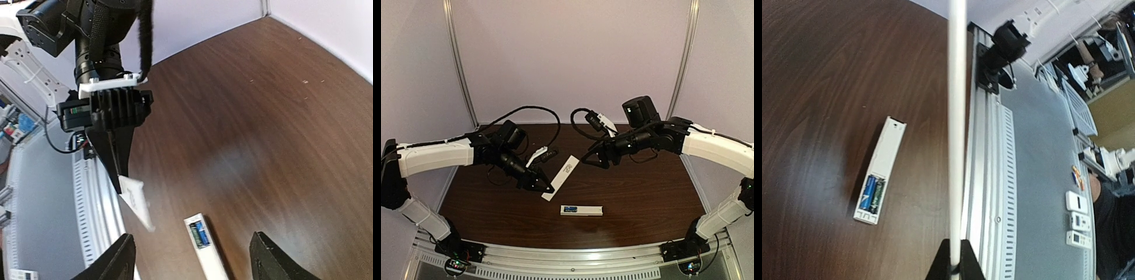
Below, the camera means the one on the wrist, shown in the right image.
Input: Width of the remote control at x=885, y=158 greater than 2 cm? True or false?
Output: True.
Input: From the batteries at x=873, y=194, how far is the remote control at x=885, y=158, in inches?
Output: 2.0 in.
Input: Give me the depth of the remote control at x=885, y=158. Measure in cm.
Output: 24.9 cm.
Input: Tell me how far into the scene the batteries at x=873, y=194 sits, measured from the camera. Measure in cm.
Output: 22.3 cm.
